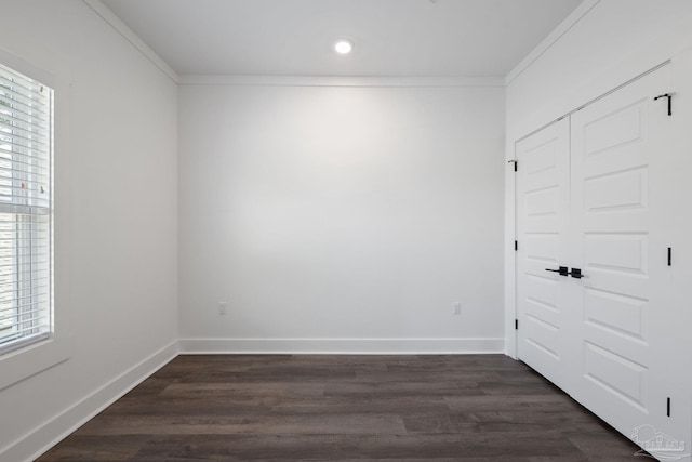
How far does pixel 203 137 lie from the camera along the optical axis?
3.41 meters

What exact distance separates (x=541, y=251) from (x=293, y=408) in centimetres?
245

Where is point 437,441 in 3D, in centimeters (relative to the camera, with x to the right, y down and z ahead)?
(56, 130, 196)

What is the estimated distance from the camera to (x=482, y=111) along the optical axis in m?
3.42

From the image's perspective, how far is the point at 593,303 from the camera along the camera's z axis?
7.32 ft

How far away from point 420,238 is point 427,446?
196 cm

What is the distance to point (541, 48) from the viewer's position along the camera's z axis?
280cm

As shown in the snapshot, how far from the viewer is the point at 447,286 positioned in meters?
3.41

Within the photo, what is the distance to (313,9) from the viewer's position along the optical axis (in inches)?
93.9

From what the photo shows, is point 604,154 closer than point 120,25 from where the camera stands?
Yes

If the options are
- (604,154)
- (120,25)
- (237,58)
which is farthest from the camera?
(237,58)

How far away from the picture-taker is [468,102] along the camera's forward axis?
135 inches

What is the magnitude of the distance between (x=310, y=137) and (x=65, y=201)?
84.5 inches

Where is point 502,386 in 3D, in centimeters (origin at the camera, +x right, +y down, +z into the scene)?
(131, 130, 265)

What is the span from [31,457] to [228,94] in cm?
322

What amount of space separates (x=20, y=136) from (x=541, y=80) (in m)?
3.80

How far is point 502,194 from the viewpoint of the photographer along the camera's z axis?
342 centimetres

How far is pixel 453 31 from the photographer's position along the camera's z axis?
2.65 meters

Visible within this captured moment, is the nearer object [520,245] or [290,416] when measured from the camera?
[290,416]

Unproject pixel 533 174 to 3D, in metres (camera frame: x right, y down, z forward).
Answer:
(1.74, -0.52, 2.94)

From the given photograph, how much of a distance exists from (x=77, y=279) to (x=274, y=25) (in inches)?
93.2

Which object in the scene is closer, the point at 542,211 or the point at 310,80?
the point at 542,211

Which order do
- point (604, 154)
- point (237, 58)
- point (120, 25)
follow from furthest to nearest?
1. point (237, 58)
2. point (120, 25)
3. point (604, 154)
